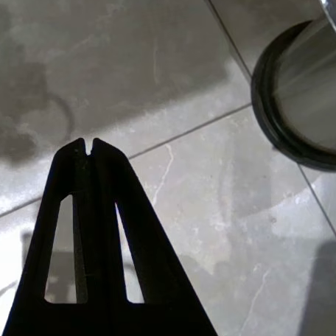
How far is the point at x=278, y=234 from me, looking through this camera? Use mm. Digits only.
750
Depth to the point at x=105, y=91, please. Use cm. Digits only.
73.5
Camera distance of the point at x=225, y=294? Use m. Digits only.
0.714
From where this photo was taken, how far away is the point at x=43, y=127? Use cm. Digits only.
70.0
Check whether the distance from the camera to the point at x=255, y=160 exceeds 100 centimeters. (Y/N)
N
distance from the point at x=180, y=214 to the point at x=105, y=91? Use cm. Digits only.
21.5
